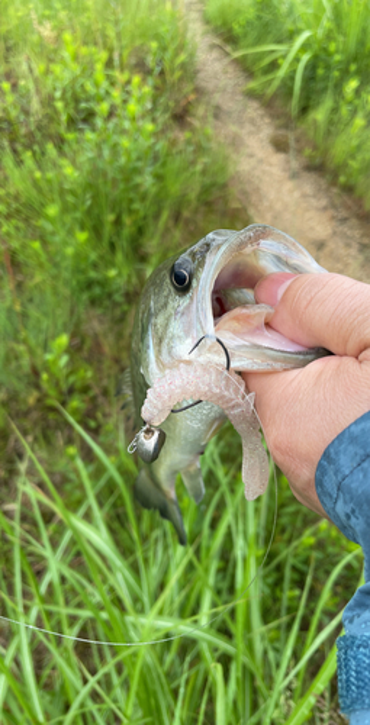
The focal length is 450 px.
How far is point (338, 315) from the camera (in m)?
0.173
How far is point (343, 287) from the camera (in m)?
0.177
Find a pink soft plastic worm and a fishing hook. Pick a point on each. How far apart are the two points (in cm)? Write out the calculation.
Pink soft plastic worm: at (224, 399), depth ≈ 17.5 cm
Fishing hook: at (190, 354), depth ≈ 19.1 cm
Offset across the image ≈ 2.2 cm
Depth offset = 19.1 - 17.5 = 1.6 cm
Total distance = sqrt(offset across the image^2 + depth offset^2) = sqrt(2.2^2 + 1.6^2) = 2.7 cm
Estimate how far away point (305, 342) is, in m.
0.194
